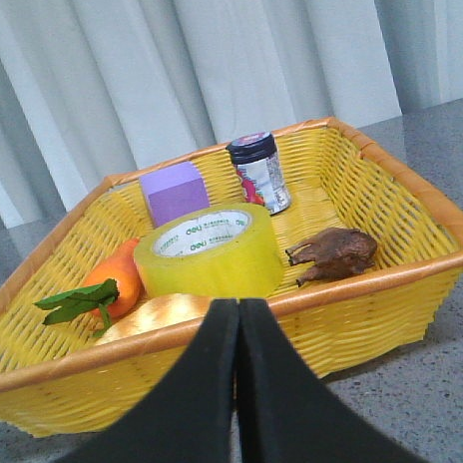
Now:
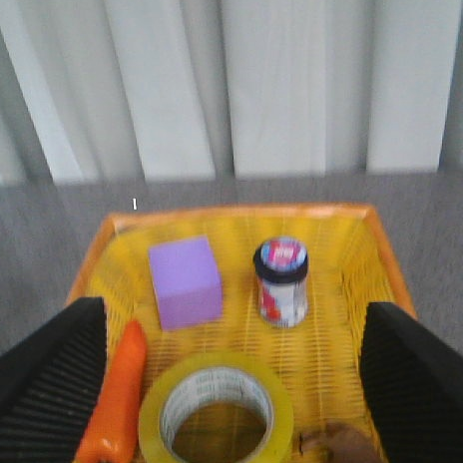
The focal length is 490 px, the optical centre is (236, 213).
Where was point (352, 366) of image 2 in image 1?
[335, 216]
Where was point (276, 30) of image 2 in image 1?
[223, 19]
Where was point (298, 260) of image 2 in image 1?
[264, 136]
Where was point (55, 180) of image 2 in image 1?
[68, 210]
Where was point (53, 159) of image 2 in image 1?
[64, 188]
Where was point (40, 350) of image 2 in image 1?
on the gripper
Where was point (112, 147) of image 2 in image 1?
[114, 171]
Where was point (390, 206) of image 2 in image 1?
hidden
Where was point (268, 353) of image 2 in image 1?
hidden
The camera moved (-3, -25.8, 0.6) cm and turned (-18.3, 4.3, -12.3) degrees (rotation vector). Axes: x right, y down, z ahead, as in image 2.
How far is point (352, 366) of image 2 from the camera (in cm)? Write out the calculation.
Match in image 1: (335, 216)
Lens distortion: small
With the camera's turn undone = (335, 216) rotated by (18.3, -4.3, 12.3) degrees = (315, 75)
Parallax in y = 75 - 366 = -291 px
Pixels from centre = 75 - 213 = -138 px
Depth = (focal length × move down - pixels from centre × move ahead) / parallax = (490 × (-25.8) - (-138) × 0.6) / (-291) = (-12642 - (-82.8)) / (-291) = -12559.2 / (-291) = 43.2 cm
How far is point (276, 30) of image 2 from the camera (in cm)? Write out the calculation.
Match in image 1: (223, 19)
Lens distortion: small
With the camera's turn undone = (223, 19) rotated by (18.3, -4.3, 12.3) degrees = (249, -198)
Parallax in y = -198 - 30 = -228 px
Pixels from centre = -198 - 213 = -411 px
Depth = (focal length × move down - pixels from centre × move ahead) / parallax = (490 × (-25.8) - (-411) × 0.6) / (-228) = (-12642 - (-246.6)) / (-228) = -12395.4 / (-228) = 54.4 cm
